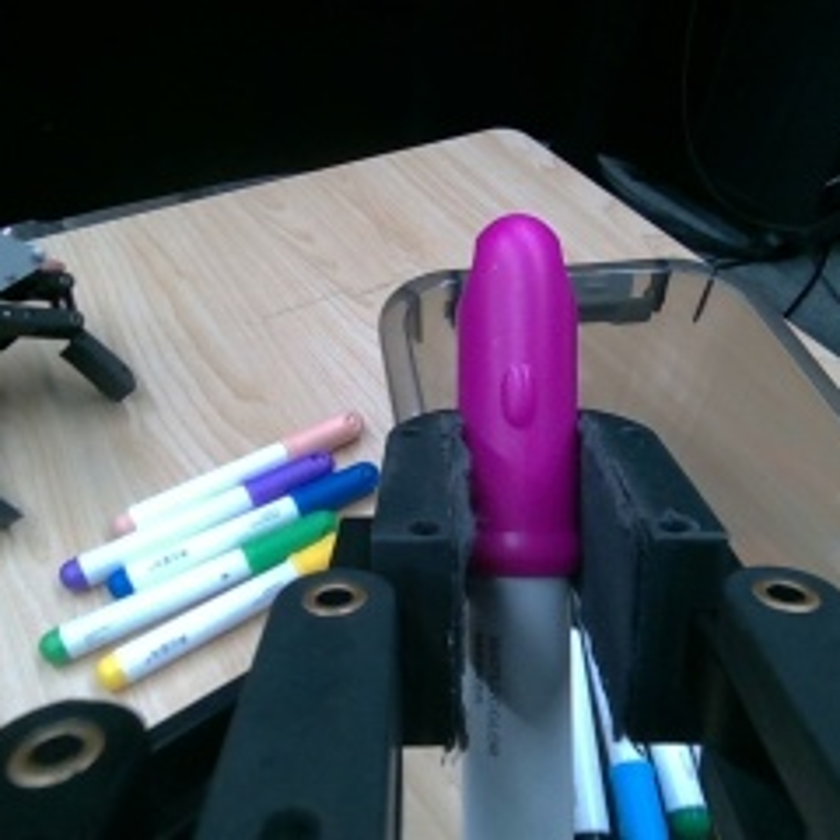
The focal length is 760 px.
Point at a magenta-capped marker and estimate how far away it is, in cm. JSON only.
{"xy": [519, 306], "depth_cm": 11.2}
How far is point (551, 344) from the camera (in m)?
0.111
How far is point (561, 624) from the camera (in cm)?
10.3
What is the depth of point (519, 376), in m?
0.108
